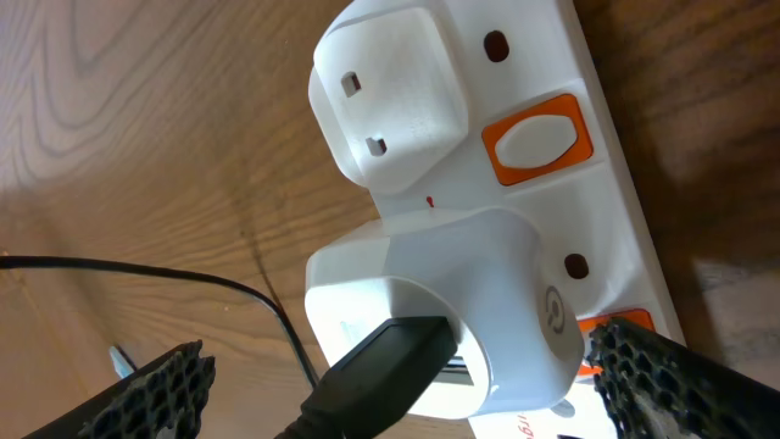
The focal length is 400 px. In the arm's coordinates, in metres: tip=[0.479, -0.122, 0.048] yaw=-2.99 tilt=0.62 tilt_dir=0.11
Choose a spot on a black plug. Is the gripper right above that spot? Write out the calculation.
Black plug: at (378, 360)
Going straight down, the gripper lands at: (484, 263)
Offset right in the image ≈ 0.010 m (measured in the arm's xy plane; from this camera angle, the point appears left of the landing spot)
Offset up in the image ≈ 0.019 m (measured in the arm's xy plane; from this camera angle, the point appears below the landing spot)
Image right, in the arm's axes = (cos(yaw), sin(yaw)) = (cos(-2.99), sin(-2.99)) = (-0.989, -0.151)
Image up, in the arm's axes = (-sin(yaw), cos(yaw)) = (0.151, -0.989)
Move = offset right × image right + offset up × image up = 0.010 × (-0.989, -0.151) + 0.019 × (0.151, -0.989) = (-0.007, -0.020) m
Target = tip + move = (0.479, -0.122) + (-0.007, -0.020) = (0.472, -0.142) m
Distance to move = √((-0.007)² + (-0.020)²) = 0.021 m
Lined up (within 0.02 m)? 0.021 ≥ 0.02, so no
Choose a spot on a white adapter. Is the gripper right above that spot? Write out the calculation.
White adapter: at (488, 293)
Going straight down, the gripper lands at: (484, 263)
Offset right in the image ≈ 0.022 m
Offset up in the image ≈ 0.027 m (measured in the arm's xy plane; from this camera angle, the point appears below the landing spot)
Image right, in the arm's axes = (cos(yaw), sin(yaw)) = (cos(-2.99), sin(-2.99)) = (-0.989, -0.151)
Image up, in the arm's axes = (-sin(yaw), cos(yaw)) = (0.151, -0.989)
Move = offset right × image right + offset up × image up = 0.022 × (-0.989, -0.151) + 0.027 × (0.151, -0.989) = (-0.018, -0.030) m
Target = tip + move = (0.479, -0.122) + (-0.018, -0.030) = (0.461, -0.152) m
Distance to move = √((-0.018)² + (-0.030)²) = 0.035 m
Lined up (within 0.02 m)? 0.035 ≥ 0.02, so no
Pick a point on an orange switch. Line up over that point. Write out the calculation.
Orange switch: at (536, 137)
Going straight down, the gripper lands at: (484, 263)
Offset right in the image ≈ 0.019 m
Offset up in the image ≈ 0.051 m
Image right, in the arm's axes = (cos(yaw), sin(yaw)) = (cos(-2.99), sin(-2.99)) = (-0.989, -0.151)
Image up, in the arm's axes = (-sin(yaw), cos(yaw)) = (0.151, -0.989)
Move = offset right × image right + offset up × image up = 0.019 × (-0.989, -0.151) + 0.051 × (0.151, -0.989) = (-0.011, -0.053) m
Target = tip + move = (0.479, -0.122) + (-0.011, -0.053) = (0.468, -0.175) m
Distance to move = √((-0.011)² + (-0.053)²) = 0.054 m
Lined up before the move (within 0.02 m)? 0.054 ≥ 0.02, so no
